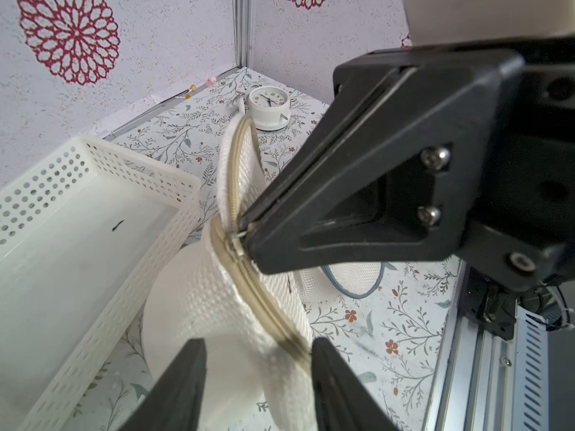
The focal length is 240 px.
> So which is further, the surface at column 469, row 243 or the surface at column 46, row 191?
the surface at column 46, row 191
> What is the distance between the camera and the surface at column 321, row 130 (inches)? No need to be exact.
roughly 4 inches
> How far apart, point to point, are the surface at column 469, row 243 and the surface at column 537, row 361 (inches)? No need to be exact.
roughly 18 inches
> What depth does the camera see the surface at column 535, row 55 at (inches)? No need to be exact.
roughly 3 inches
